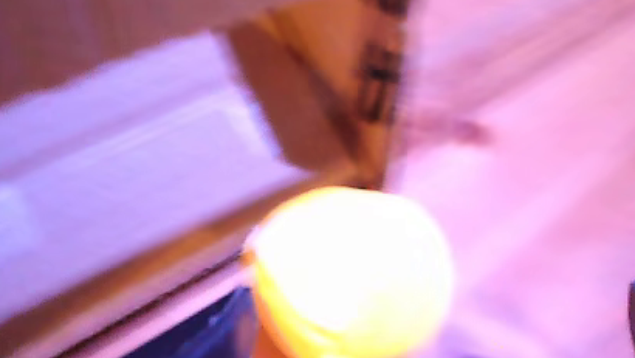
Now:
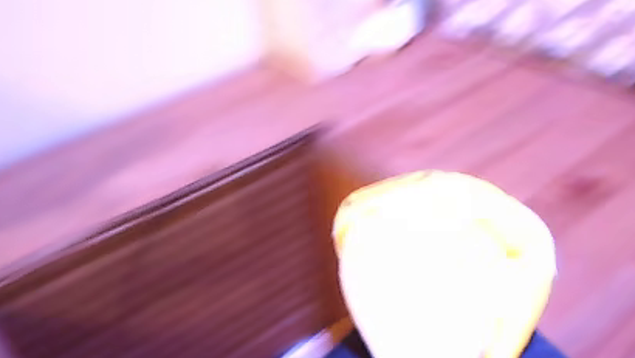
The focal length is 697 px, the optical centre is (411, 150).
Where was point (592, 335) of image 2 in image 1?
[524, 24]
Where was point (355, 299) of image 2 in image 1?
moved
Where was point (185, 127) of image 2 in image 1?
out of view
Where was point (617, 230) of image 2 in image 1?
out of view
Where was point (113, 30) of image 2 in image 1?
out of view
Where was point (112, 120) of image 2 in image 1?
out of view
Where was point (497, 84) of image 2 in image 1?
out of view
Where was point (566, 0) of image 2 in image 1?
out of view
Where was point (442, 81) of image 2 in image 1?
out of view
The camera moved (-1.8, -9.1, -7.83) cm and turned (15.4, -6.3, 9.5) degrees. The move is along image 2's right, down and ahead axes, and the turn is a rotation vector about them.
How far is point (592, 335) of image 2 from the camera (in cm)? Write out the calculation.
Same point in image 1: (524, 24)
Lens distortion: small
Without the rotation = (524, 24) rotated by (-15.4, 6.3, -9.5) degrees = (595, 188)
Parallax in y = 188 − 335 = -147 px
Pixels from centre = 188 − 150 = 38 px
Depth = (focal length × move down − pixels from centre × move ahead) / parallax = (697 × (-9.1) − 38 × (-7.83)) / (-147) = (-6342.7 − (-297.54)) / (-147) = -6045.16 / (-147) = 41.1 cm
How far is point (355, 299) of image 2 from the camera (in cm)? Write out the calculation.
Same point in image 1: it moved, so can't triangulate
Depth ≈ 9.1 cm
